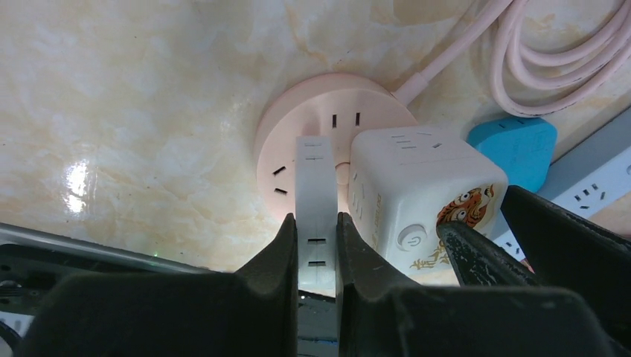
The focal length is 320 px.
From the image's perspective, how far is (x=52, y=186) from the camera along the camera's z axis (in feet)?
0.669

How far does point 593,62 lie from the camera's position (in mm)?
198

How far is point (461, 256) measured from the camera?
133mm

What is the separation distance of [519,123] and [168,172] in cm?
23.1

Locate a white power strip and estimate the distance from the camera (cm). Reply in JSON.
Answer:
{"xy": [600, 190], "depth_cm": 22.9}

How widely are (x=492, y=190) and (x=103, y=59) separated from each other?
0.657 ft

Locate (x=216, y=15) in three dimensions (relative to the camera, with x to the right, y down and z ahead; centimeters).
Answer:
(-5.3, -8.2, 16.1)

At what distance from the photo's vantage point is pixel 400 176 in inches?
5.32

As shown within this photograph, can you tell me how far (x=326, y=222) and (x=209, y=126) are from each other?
0.350 feet

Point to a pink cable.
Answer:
(511, 75)

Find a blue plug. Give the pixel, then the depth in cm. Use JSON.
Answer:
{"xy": [521, 145], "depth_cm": 21.1}

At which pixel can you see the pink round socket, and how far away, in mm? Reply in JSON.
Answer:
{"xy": [305, 104], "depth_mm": 164}

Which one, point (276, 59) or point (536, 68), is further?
point (536, 68)

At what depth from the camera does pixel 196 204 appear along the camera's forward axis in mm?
226

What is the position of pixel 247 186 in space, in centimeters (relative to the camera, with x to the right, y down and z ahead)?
(-5.1, 0.5, 22.3)

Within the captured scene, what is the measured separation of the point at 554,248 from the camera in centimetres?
13.3

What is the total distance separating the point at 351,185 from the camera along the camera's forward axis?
177mm

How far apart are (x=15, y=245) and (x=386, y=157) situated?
0.268 m

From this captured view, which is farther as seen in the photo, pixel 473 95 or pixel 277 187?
pixel 473 95

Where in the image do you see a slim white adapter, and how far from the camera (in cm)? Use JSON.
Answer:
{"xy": [315, 171], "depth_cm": 14.0}

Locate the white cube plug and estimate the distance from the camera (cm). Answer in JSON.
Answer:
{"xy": [405, 178], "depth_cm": 13.4}

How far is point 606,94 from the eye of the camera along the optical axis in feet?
0.708

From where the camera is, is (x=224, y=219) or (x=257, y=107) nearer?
(x=257, y=107)
